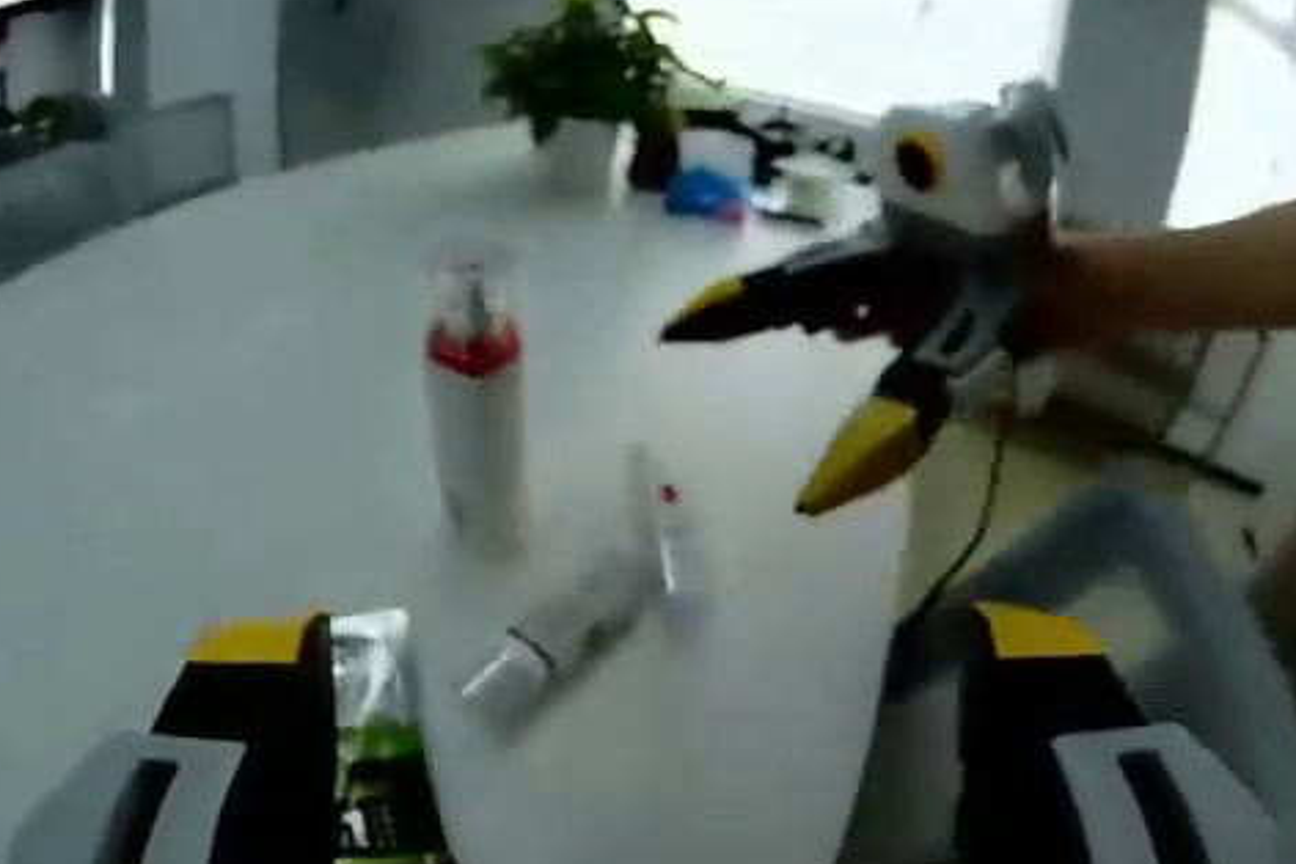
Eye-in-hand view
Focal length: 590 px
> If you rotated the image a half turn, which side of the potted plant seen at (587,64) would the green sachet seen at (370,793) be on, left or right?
right
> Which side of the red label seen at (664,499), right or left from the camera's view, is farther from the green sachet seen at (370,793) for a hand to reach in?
right
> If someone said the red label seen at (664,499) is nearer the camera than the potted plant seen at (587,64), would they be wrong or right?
right
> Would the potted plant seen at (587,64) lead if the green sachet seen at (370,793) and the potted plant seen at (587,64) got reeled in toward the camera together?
no
